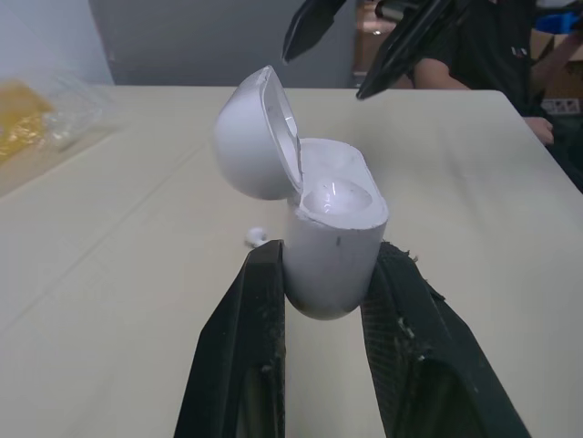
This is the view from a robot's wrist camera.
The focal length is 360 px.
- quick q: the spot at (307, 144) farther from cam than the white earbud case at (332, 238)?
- yes
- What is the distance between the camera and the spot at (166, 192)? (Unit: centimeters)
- 35.0 cm
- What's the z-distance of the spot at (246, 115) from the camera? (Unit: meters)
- 0.066 m
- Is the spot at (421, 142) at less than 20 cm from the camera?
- no
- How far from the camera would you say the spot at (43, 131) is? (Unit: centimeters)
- 43.3 cm
